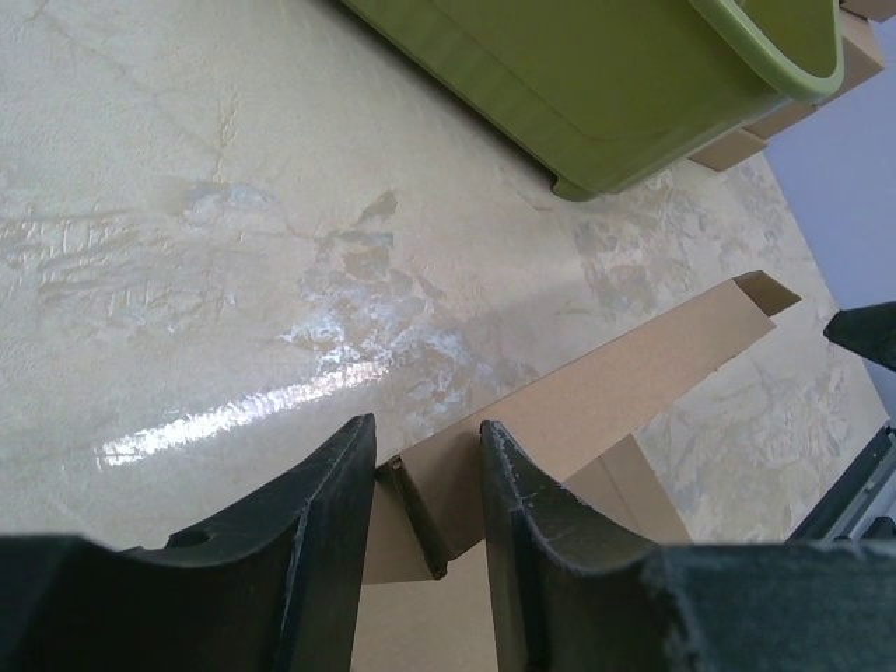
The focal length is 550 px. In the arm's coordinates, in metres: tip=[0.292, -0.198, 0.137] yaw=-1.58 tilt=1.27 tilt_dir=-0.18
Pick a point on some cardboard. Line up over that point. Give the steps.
Cardboard: at (574, 413)
Spot straight below the gripper: (426, 430)
Offset right in the picture ~ 0.048 m
Offset up in the picture ~ 0.009 m
Picture right, in the arm's axes = (cos(yaw), sin(yaw)) = (cos(-1.58), sin(-1.58)) = (-0.009, -1.000)
Picture up, in the arm's axes = (-sin(yaw), cos(yaw)) = (1.000, -0.009)
Move = offset right * picture right + offset up * picture up = 0.048 * (-0.009, -1.000) + 0.009 * (1.000, -0.009) = (0.009, -0.048) m
New position = tip + move = (0.292, -0.198) + (0.009, -0.048) = (0.301, -0.246) m
Length of the move = sqrt(0.009**2 + (-0.048)**2) = 0.049 m
Lined up to begin with (within 0.02 m)? 0.049 >= 0.02, so no
